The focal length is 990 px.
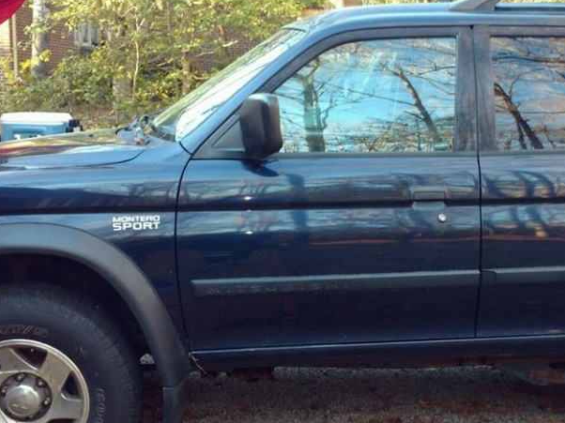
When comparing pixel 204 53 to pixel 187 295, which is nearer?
pixel 187 295

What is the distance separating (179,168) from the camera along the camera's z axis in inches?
160

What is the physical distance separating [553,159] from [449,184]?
482mm

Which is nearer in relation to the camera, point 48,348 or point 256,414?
point 48,348

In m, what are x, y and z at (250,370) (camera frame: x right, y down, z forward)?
(-0.15, 0.75, 4.68)

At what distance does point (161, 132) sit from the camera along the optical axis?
4486 mm

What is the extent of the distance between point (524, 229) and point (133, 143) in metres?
1.71

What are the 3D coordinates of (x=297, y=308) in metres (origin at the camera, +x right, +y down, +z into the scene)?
(0.06, 0.40, 4.09)

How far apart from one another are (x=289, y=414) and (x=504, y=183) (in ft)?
5.46

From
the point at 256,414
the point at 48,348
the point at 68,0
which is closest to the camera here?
the point at 48,348

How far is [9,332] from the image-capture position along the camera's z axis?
13.1 feet

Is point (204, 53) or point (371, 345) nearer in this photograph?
point (371, 345)

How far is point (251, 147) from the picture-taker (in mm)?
3973

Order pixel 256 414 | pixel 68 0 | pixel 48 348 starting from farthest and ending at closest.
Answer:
pixel 68 0 > pixel 256 414 > pixel 48 348

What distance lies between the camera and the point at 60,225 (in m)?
3.98

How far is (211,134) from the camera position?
4.12 meters

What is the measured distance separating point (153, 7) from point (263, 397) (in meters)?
11.9

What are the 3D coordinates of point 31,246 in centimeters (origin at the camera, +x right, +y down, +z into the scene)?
(-95, 14, 393)

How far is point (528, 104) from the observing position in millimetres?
4230

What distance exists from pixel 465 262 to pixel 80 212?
1.57 m

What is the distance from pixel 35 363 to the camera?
13.4ft

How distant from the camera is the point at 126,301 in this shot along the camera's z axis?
397 cm

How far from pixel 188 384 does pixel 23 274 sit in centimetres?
140
